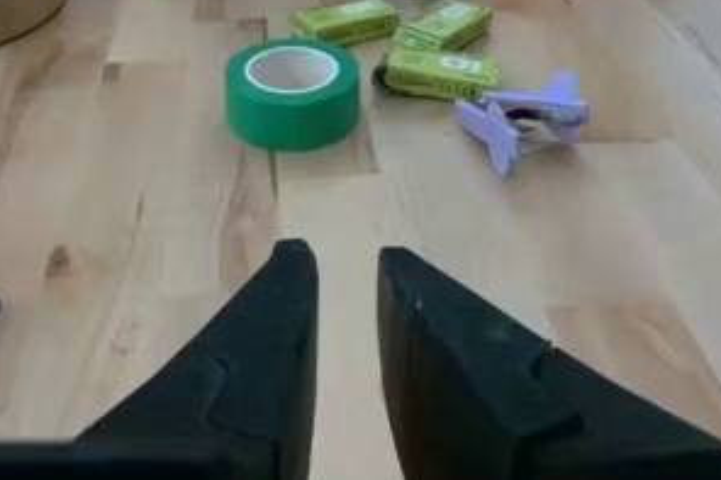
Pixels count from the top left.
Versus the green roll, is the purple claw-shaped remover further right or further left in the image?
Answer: Right.
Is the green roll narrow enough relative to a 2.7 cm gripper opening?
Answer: No.
